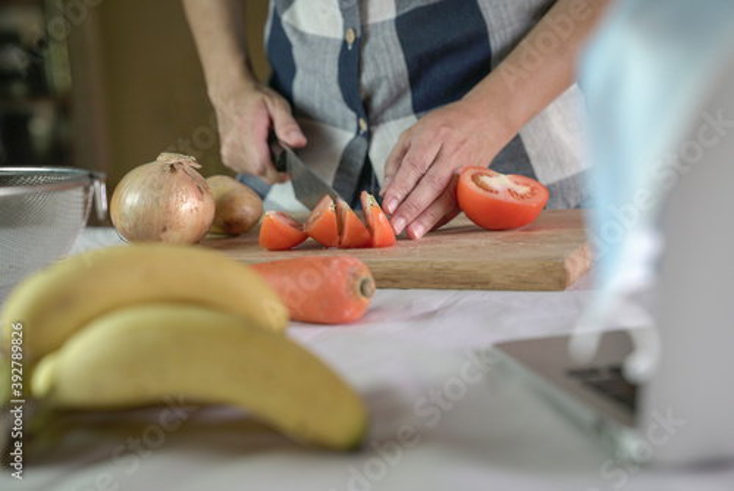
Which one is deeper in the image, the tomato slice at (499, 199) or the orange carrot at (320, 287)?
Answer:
The tomato slice is farther.
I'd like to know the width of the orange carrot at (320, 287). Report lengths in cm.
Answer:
Just about 4.2 centimeters.
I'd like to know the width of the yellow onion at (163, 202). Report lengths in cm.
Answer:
I'd estimate 8.3 centimeters.
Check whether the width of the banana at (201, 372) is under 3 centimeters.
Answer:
No.
